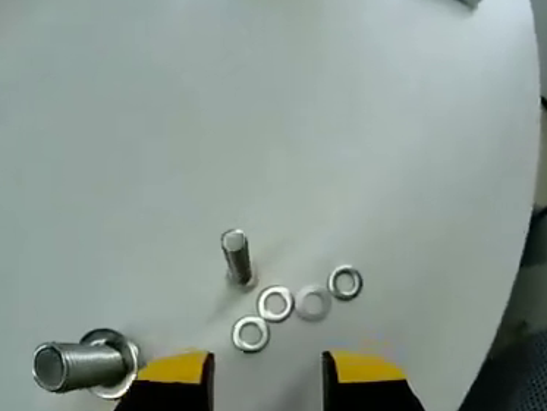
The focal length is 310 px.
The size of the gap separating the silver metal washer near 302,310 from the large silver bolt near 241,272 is 2.3 centimeters.
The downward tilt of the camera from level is 64 degrees.
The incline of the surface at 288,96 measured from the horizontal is 0 degrees.
